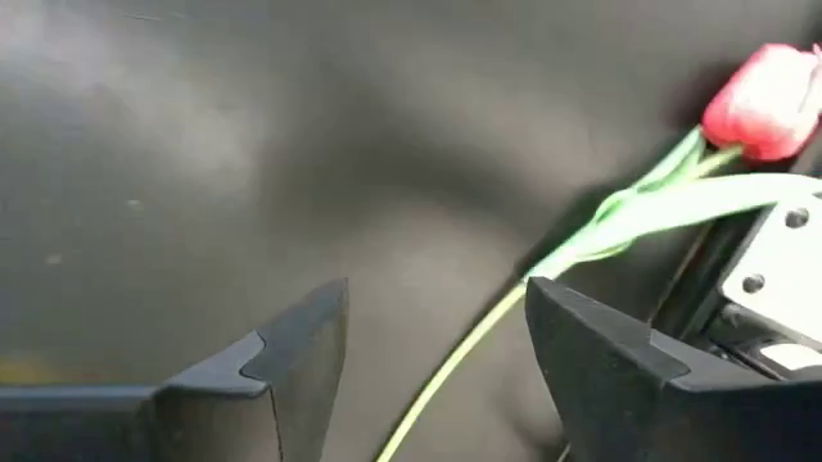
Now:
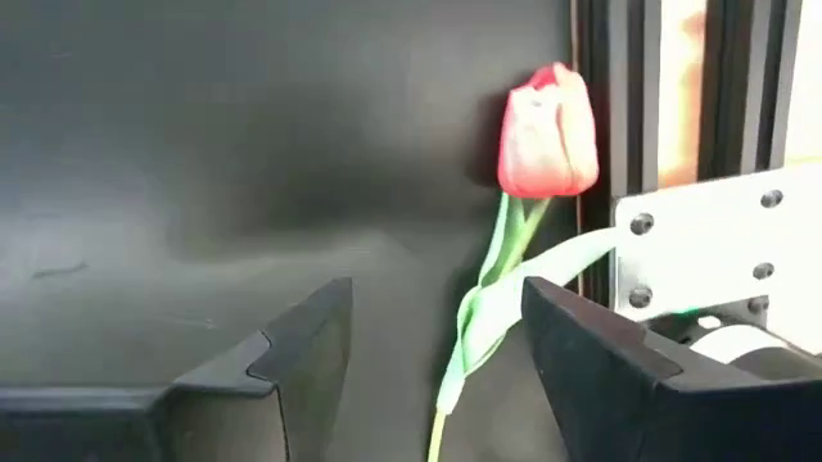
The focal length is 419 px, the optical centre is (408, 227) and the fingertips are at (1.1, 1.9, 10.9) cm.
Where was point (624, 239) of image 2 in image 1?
[774, 225]
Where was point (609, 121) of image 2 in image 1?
out of view
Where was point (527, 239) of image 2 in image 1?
[693, 178]
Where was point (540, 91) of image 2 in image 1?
[801, 54]
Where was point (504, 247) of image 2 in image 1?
[666, 175]
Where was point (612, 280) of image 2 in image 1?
[734, 259]
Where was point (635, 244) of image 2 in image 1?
[777, 236]
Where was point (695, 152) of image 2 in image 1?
out of view
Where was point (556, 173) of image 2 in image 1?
[772, 125]
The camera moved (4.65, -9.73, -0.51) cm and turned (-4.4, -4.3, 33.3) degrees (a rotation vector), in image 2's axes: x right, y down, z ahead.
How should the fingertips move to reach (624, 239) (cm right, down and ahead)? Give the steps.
Same point in image 1: (774, 225)
Lens distortion: small
Without the rotation = (774, 225) rotated by (4.4, 4.3, -33.3) degrees = (763, -36)
Disparity in y = -36 - 239 = -275 px
Pixels from centre = -36 - 227 = -263 px
Depth = (focal length * move down - pixels from centre * move ahead) / disparity = (419 * (-9.73) - (-263) * (-0.51)) / (-275) = (-4076.87 - 134.13) / (-275) = -4211 / (-275) = 15.3 cm
Right of the camera = (x - centre x) * depth / focal length = (624 - 408) * 15.3 / 419 = 7.9 cm
Down from the camera = (y - centre y) * depth / focal length = (239 - 227) * 15.3 / 419 = 0.4 cm
From the fingertips = (right, down, depth) - fingertips = (7.9, 0.4, 15.3) - (1.1, 1.9, 10.9) = (6.8, -1.5, 4.4) cm
Between the fingers? no
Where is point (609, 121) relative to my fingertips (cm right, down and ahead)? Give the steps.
Same point in image 1: out of view, so can't triangulate
Depth: about 14.1 cm
Right of the camera = (x - centre x) * depth / focal length = (609 - 408) * 14.1 / 419 = 6.8 cm
Down from the camera = (y - centre y) * depth / focal length = (121 - 227) * 14.1 / 419 = -3.6 cm
From the fingertips = (right, down, depth) - fingertips = (6.8, -3.6, 14.1) - (1.1, 1.9, 10.9) = (5.7, -5.5, 3.2) cm
Between the fingers? no
